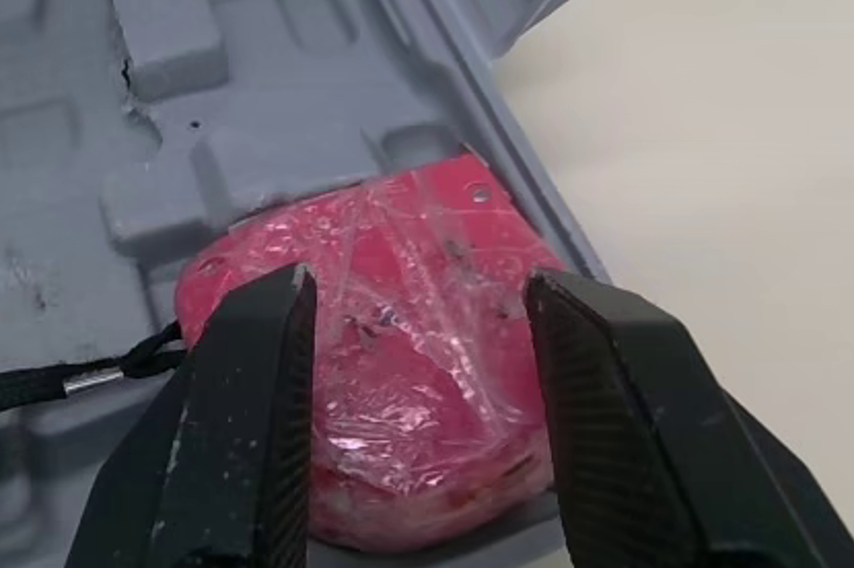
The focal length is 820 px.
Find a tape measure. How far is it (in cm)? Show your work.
Position in the image: (412, 350)
Opposite edges: (306, 201), (509, 508)
Size in the image = √((509 - 306)² + (508 - 201)²) = 368 px
Actual size ≈ 5.7 cm
Distance from the camera = focal length · actual size / size in the image = 820 · 5.7 / 368 = 12.7 cm
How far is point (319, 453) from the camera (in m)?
0.108
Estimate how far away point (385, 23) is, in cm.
17.3
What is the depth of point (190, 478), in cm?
6.2
